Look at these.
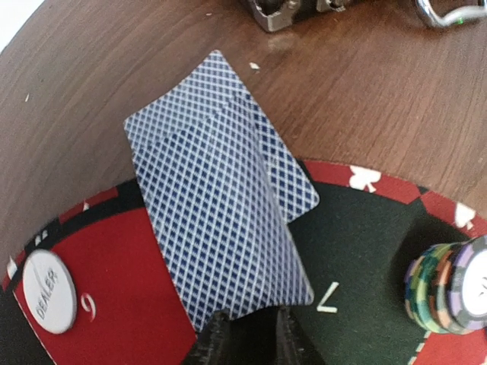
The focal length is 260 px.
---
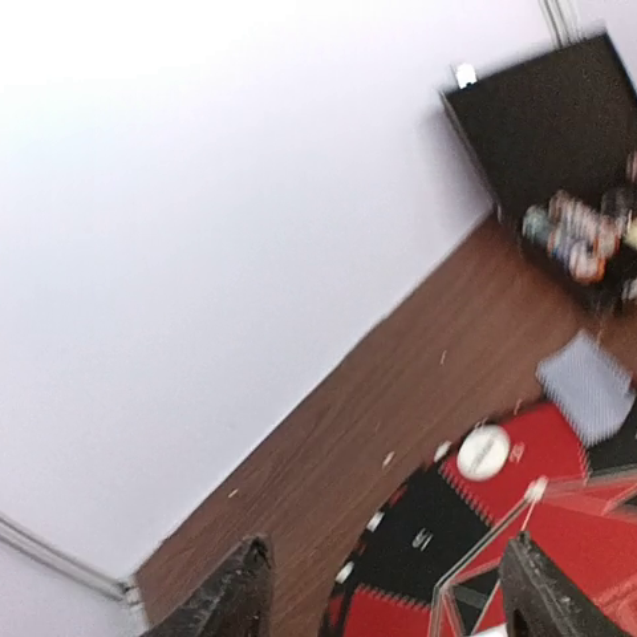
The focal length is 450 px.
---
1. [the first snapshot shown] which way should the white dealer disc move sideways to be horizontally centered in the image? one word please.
right
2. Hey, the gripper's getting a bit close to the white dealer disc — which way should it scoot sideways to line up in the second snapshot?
right
